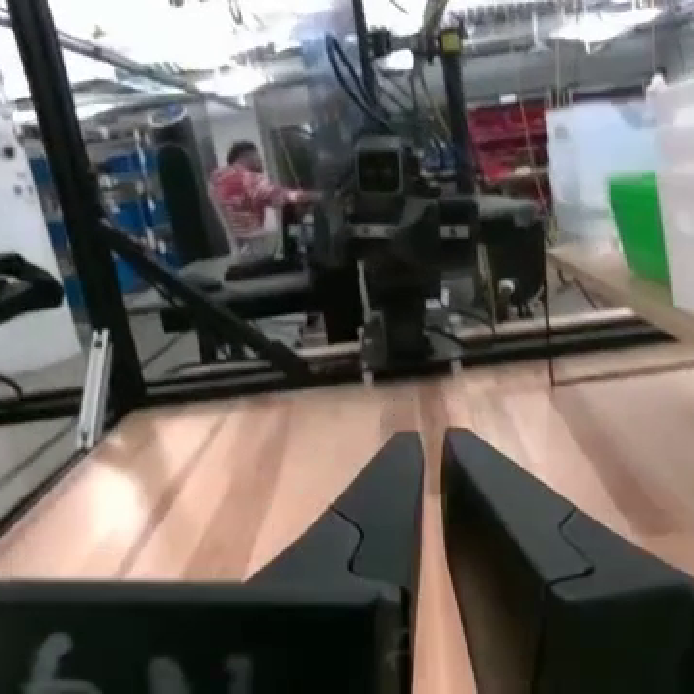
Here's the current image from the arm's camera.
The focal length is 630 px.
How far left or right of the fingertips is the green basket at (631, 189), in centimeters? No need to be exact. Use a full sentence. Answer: Measured sideways from the fingers, the position of the green basket at (631, 189) is 17cm to the right.
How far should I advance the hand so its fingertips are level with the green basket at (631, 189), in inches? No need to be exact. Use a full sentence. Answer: Along the gripper's pointing direction, the green basket at (631, 189) lies ahead of the fingertips by 14in.
